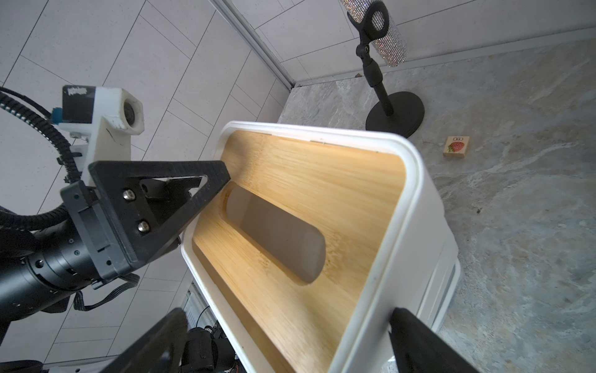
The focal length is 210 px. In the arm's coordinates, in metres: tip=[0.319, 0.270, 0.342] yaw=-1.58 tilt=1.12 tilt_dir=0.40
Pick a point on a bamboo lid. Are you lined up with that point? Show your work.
Bamboo lid: pixel (306, 168)
Spot straight below the gripper: (309, 318)
Error right in the image ~ 0.009 m
Error up in the image ~ 0.075 m
Image right, in the arm's axes = (cos(yaw), sin(yaw)) = (cos(-1.58), sin(-1.58)) = (-0.009, -1.000)
Image up, in the arm's axes = (-sin(yaw), cos(yaw)) = (1.000, -0.009)
Move = error right * image right + error up * image up = 0.009 * (-0.009, -1.000) + 0.075 * (1.000, -0.009) = (0.075, -0.010) m
New position = tip + move = (0.319, 0.270) + (0.075, -0.010) = (0.394, 0.260) m
Length of the move = sqrt(0.075**2 + (-0.010)**2) = 0.076 m
Lined up (within 0.02 m)? 0.076 >= 0.02, so no
